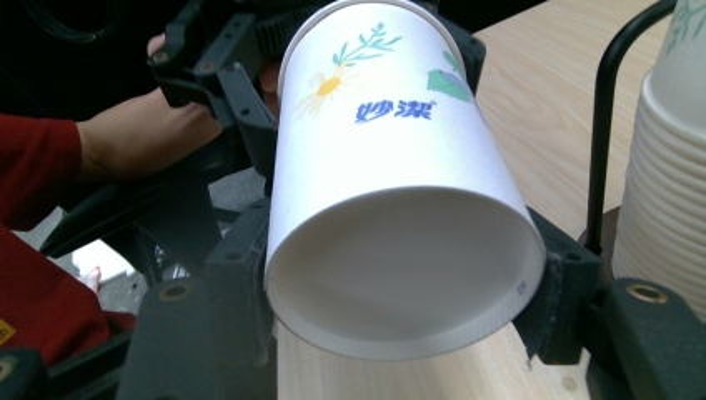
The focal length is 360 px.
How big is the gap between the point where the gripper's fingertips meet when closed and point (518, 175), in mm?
194

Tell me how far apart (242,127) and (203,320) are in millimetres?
66

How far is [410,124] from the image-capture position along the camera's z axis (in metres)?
0.059

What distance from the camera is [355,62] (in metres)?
0.073

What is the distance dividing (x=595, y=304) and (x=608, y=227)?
0.545 feet

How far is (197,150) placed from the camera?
40.9 centimetres

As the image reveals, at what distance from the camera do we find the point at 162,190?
40.5 centimetres

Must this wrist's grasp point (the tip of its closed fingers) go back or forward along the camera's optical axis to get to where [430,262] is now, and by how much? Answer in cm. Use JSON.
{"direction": "back", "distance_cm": 4.8}

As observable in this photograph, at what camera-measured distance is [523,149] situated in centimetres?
28.4

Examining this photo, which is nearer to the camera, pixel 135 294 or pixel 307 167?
pixel 307 167

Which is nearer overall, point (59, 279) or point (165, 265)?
point (59, 279)

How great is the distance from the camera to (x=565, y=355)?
0.073 meters

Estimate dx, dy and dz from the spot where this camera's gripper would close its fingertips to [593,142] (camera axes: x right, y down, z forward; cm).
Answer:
(9.4, -3.3, 4.0)

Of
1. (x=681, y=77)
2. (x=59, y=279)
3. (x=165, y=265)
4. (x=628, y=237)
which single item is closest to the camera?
(x=681, y=77)

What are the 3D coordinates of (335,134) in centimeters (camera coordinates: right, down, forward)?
(-0.3, -1.1, 6.1)

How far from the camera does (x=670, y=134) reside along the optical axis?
114 mm

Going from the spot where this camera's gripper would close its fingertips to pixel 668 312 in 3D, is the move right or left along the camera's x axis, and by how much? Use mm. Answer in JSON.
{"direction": "right", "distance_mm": 43}

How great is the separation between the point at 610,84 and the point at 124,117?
1.343 ft

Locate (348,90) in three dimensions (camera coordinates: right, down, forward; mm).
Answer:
(0, -20, 67)

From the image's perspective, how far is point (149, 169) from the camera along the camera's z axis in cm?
39.6

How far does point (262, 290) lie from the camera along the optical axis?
0.064 meters

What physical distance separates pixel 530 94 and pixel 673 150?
24.0 centimetres

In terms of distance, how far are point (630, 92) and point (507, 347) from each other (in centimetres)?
23.7

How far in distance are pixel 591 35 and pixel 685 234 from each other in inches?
12.75

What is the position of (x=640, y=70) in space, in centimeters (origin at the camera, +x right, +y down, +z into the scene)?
(24.1, -10.8, 29.9)

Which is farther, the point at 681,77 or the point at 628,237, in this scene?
the point at 628,237

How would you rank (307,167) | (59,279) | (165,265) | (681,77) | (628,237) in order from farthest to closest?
(165,265) → (59,279) → (628,237) → (681,77) → (307,167)
